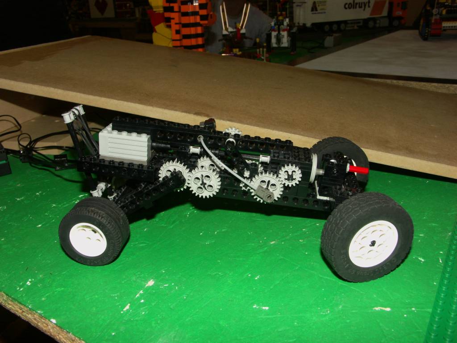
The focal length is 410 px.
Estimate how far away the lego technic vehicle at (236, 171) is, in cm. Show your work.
Endpoints: (65, 216), (414, 236)
Actual span ≈ 29.2 cm
Apparent span = √((414 - 65)² + (236 - 216)²) = 350 px
Depth = focal length × actual span / apparent span = 410 × 29.2 / 350 = 34.2 cm
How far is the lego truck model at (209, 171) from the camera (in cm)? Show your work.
Endpoints: (63, 216), (413, 238)
Actual span ≈ 29.2 cm
Apparent span = √((413 - 63)² + (238 - 216)²) = 351 px
Depth = focal length × actual span / apparent span = 410 × 29.2 / 351 = 34.1 cm
